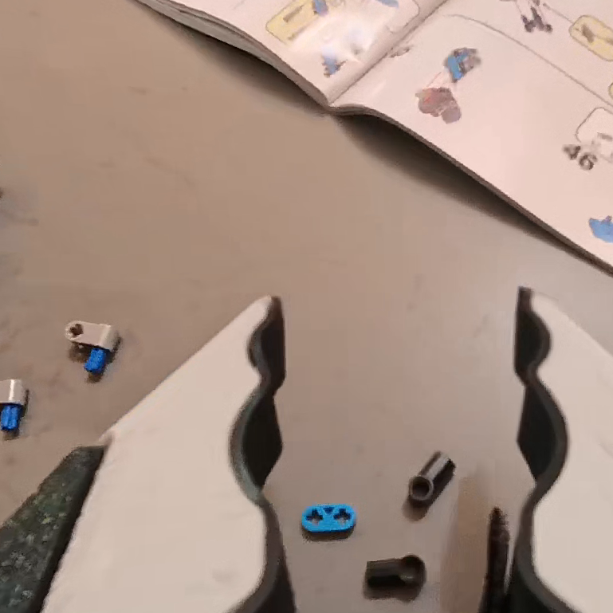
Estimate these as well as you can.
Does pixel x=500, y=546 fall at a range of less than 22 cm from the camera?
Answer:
Yes.
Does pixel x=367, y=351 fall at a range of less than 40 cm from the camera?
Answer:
Yes.
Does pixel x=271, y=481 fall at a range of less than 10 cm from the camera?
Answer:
No.
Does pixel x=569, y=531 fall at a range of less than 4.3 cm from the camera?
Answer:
No.
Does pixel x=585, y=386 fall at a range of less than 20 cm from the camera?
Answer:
Yes.
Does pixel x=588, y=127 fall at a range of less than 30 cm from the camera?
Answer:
Yes.
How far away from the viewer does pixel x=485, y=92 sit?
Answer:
23.6 cm.
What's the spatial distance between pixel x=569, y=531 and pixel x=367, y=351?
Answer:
13.7 cm.
